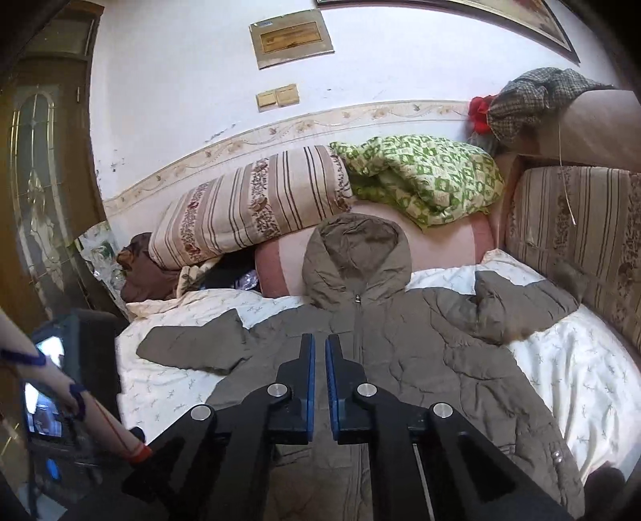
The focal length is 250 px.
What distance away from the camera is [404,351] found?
40.1 centimetres

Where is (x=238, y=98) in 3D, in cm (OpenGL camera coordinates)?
(-32.5, 74.6, -79.6)

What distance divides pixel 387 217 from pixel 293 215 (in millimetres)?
291

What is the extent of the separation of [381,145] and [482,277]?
476 mm

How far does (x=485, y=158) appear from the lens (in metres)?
0.590

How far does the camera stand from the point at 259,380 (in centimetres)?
38.8

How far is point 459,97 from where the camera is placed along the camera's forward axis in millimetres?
726

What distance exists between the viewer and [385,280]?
22.72 inches

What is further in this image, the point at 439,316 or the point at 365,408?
the point at 439,316

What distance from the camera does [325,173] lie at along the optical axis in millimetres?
681

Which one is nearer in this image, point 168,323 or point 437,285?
point 437,285

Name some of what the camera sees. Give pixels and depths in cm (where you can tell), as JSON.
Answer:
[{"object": "pink bolster", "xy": [440, 240], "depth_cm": 68.0}, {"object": "green patterned blanket", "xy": [424, 176], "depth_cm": 56.6}, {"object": "wooden door", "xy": [36, 160]}, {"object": "striped cushion", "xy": [580, 232]}, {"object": "striped floral pillow", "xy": [248, 204], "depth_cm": 72.2}]

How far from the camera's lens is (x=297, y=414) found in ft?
0.234

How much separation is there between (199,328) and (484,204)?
2.990ft

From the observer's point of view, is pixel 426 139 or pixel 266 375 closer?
pixel 266 375

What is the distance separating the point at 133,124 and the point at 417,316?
1470mm

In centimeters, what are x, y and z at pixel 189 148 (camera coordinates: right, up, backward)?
(-56.8, 57.3, -88.3)

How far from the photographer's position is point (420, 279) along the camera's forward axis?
65.1 cm
